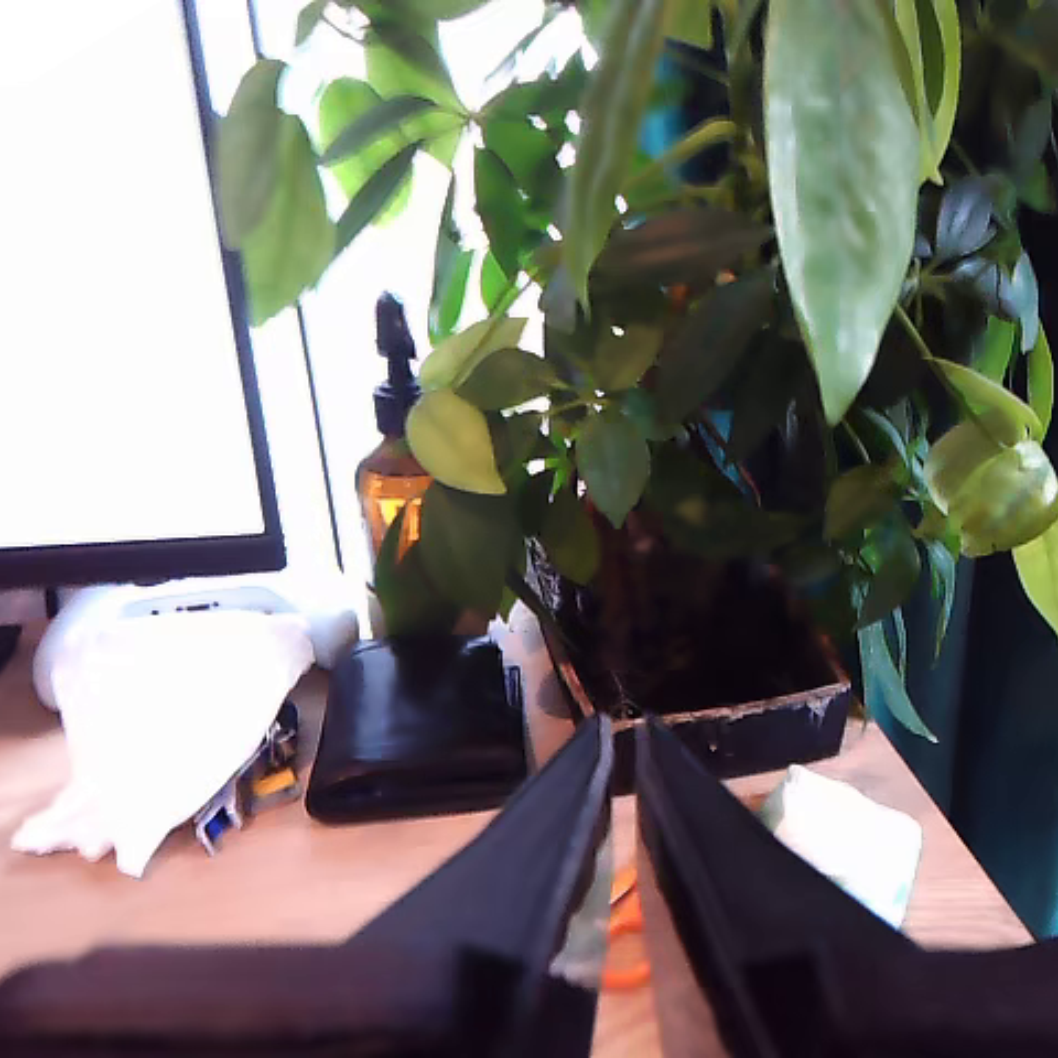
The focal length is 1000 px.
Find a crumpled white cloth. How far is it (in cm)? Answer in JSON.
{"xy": [162, 717], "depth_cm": 43.6}
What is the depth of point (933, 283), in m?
0.375
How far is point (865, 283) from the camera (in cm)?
17.7
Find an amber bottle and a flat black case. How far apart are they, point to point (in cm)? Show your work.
Amber bottle: at (393, 486), depth ≈ 48.9 cm
Flat black case: at (417, 726), depth ≈ 45.4 cm
Offset across the image ≈ 11.2 cm
Depth offset = 48.9 − 45.4 = 3.5 cm
Total distance = √(offset across the image² + depth offset²) = √(11.2² + 3.5²) = 11.7 cm
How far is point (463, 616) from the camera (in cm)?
52.5
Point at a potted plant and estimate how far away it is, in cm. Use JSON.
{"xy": [750, 419], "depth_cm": 40.5}
